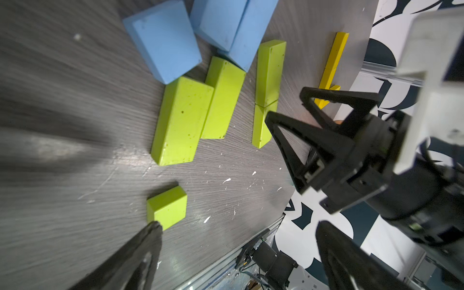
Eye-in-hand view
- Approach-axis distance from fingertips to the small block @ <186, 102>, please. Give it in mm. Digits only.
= 45
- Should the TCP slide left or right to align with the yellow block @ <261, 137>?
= right
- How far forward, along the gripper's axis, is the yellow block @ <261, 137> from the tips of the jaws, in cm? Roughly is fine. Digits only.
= 13
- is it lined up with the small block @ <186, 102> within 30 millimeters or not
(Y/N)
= N
